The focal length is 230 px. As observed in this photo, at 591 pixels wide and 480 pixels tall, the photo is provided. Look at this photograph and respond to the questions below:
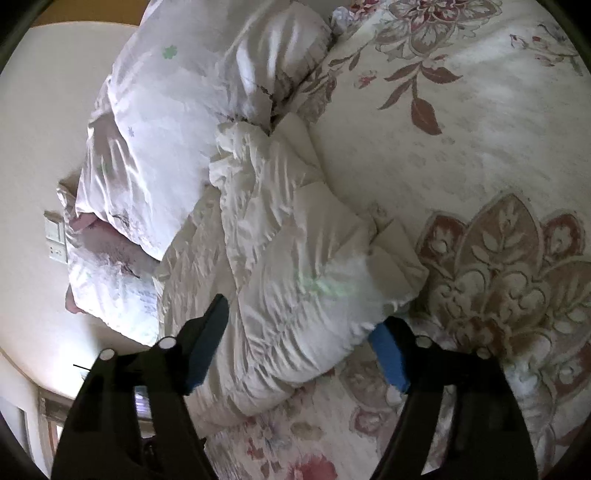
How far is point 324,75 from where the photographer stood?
0.229 metres

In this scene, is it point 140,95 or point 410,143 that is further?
point 140,95

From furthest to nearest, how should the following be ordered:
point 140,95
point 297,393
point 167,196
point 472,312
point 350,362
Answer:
point 167,196 > point 140,95 > point 297,393 > point 350,362 > point 472,312

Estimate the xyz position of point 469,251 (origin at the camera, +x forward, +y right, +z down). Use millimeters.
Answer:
(79, 77, 4)

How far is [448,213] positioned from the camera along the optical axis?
0.299 ft

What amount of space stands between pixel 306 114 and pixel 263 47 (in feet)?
0.378

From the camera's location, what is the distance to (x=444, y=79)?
0.317ft

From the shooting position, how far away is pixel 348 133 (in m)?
0.171

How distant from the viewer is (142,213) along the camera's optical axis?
0.326 meters

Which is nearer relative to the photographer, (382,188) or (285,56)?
(382,188)

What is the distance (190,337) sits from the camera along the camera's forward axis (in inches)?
2.96

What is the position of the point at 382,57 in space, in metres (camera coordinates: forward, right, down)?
(0.150, 0.083, -0.175)

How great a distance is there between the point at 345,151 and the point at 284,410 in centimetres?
21.7

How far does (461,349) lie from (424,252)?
0.166 ft

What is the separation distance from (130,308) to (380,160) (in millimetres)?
621

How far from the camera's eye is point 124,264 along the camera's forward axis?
0.398 metres

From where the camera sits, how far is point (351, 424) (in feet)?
0.324
